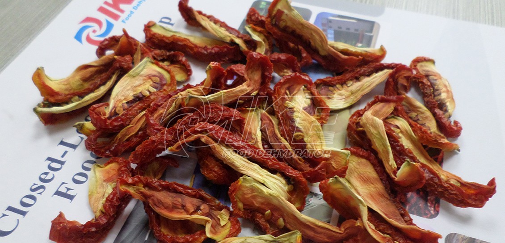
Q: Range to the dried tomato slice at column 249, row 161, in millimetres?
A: Estimated at 218 millimeters.
